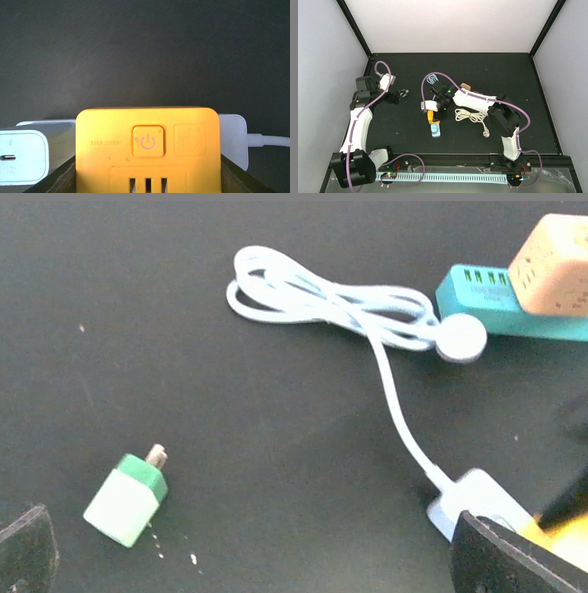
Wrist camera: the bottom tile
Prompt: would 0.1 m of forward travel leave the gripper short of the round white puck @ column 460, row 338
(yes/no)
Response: Yes.

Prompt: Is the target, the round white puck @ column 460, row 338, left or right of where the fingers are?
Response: Right.

